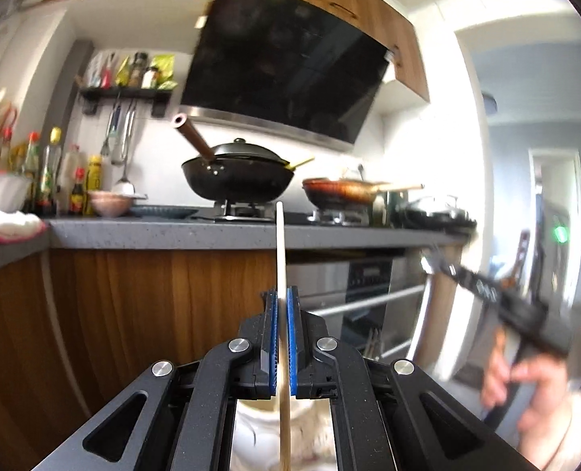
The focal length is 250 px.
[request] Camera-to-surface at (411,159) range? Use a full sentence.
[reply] Along the camera's viewing axis, the surface at (411,159) is 1.280 meters out.
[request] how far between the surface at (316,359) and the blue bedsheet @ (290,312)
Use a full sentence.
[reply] I can't answer that: there isn't a blue bedsheet in the photo.
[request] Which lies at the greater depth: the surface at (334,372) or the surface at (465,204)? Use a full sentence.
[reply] Measured from the camera, the farther of the surface at (334,372) and the surface at (465,204) is the surface at (465,204).
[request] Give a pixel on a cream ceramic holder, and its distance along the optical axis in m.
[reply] (312,441), 0.182 meters
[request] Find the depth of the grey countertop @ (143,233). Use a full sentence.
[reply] The z-distance from the camera to the grey countertop @ (143,233) is 0.352 meters.
